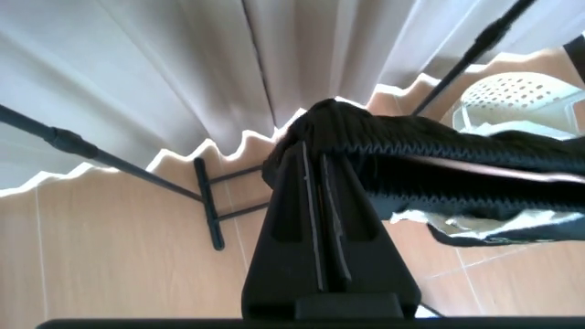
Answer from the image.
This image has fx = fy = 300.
For this image, determine the depth of the surface at (511,278). Roughly is fine. Tell me briefly. In camera coordinates, the surface at (511,278) has a depth of 1.2 m.
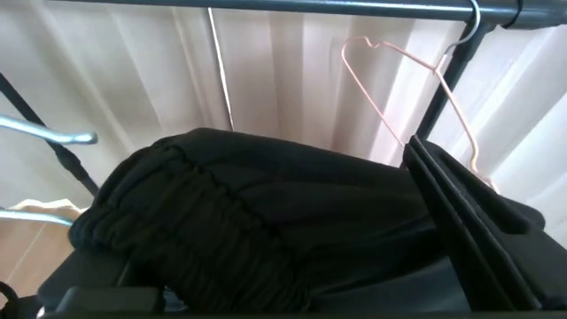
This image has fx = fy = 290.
For this image, determine the depth of the surface at (560,212). Roughly is fine. Tell me briefly. In camera coordinates, the surface at (560,212) has a depth of 1.0 m.
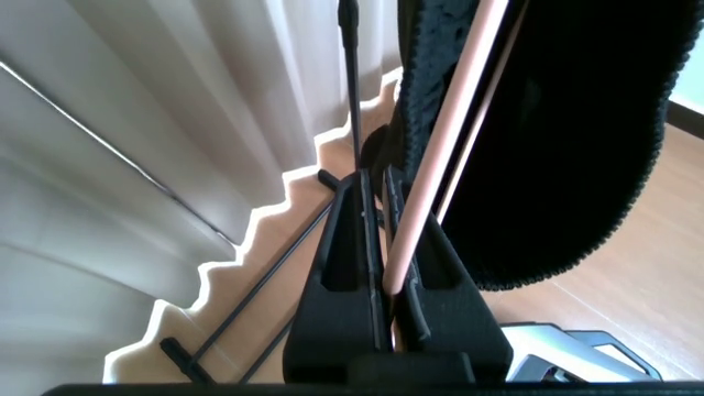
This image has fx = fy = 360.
For this image, determine the depth of the surface at (296,168). Roughly is fine. Tell me briefly. In camera coordinates, the surface at (296,168) has a depth of 1.3 m.
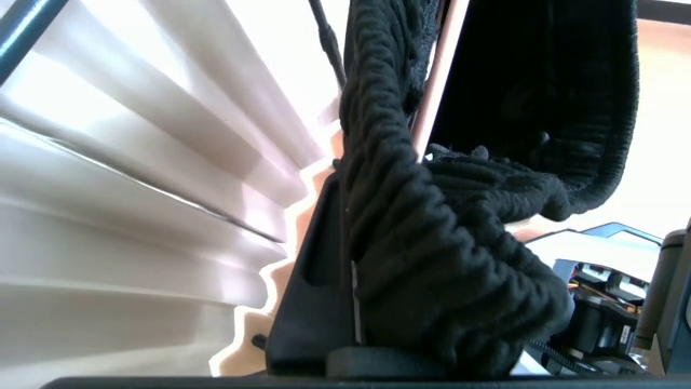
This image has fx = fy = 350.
For this image, determine the depth of the surface at (610,275). Roughly is fine. Tell me briefly. In camera coordinates, the surface at (610,275) has a depth of 0.9 m.
